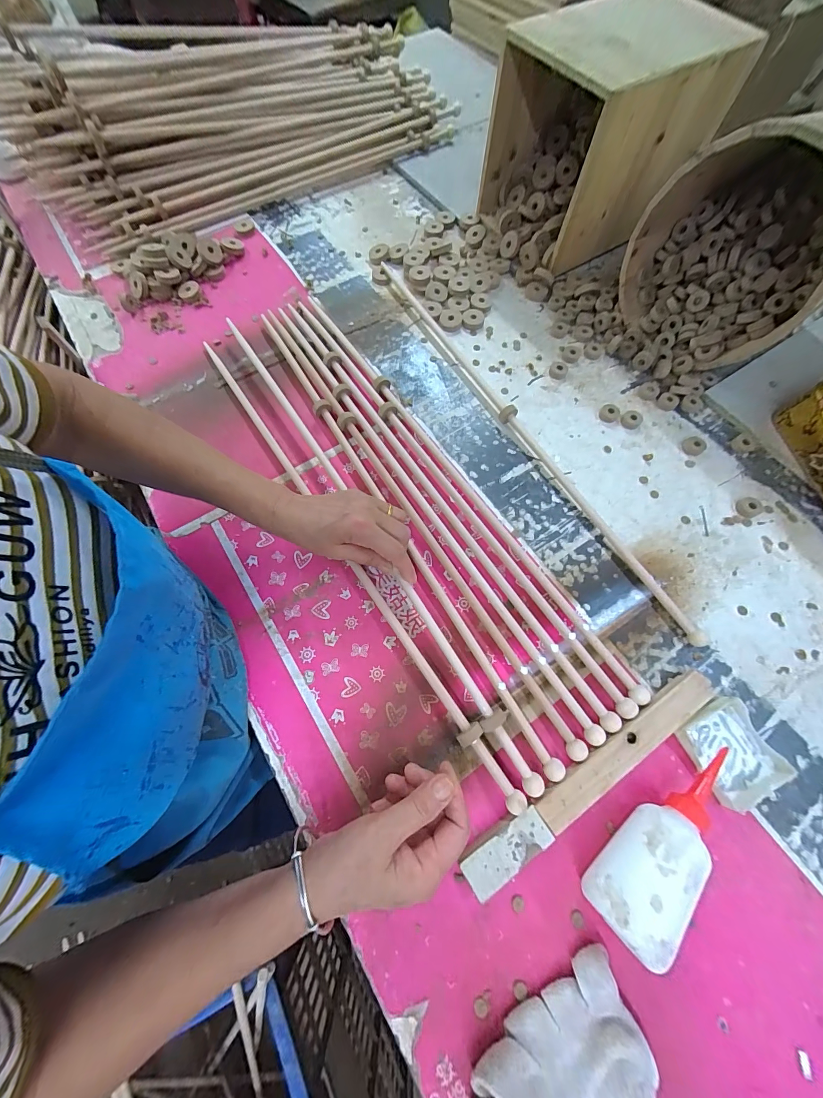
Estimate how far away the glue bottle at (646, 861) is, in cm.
29.6
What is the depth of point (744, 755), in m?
0.325
